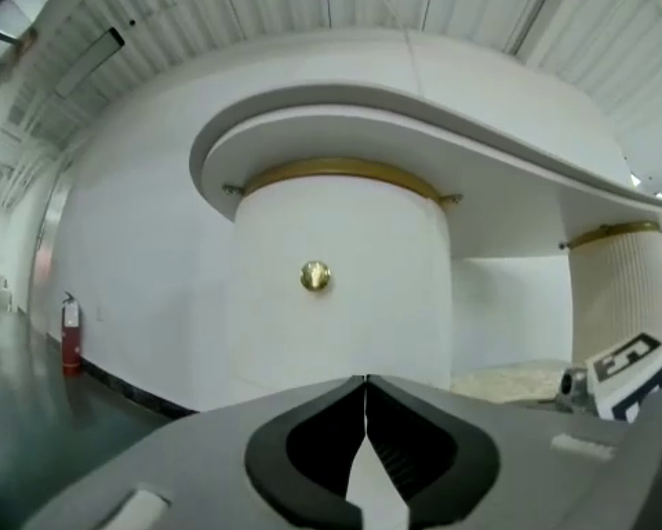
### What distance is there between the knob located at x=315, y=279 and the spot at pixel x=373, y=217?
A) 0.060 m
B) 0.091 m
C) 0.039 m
B)

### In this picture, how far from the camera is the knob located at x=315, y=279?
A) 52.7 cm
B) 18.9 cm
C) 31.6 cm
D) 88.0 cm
B)

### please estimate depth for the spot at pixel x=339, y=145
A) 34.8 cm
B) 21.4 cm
B)

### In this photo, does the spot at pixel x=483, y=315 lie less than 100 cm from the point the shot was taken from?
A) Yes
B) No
A)

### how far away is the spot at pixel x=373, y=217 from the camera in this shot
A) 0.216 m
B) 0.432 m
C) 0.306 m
A)

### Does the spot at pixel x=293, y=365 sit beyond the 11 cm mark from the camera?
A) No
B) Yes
B)

